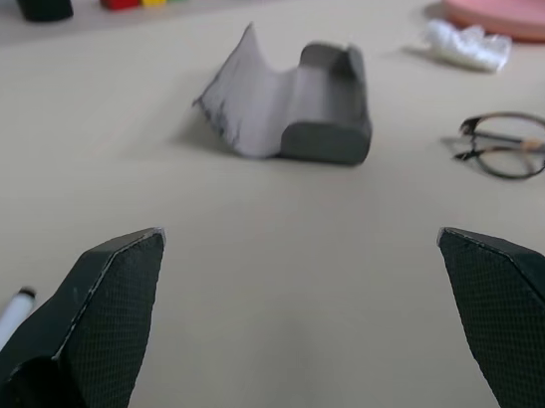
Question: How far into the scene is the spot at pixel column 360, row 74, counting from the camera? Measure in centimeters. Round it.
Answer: ~32 cm

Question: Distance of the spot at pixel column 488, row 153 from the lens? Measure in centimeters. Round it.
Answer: ~27 cm

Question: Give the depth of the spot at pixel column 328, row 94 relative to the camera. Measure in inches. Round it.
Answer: ~13 in

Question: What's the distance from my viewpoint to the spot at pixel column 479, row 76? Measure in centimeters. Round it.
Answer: ~38 cm

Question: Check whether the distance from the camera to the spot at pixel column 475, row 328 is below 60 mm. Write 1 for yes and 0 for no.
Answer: 0

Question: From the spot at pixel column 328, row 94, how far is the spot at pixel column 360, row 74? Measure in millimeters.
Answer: ~31 mm

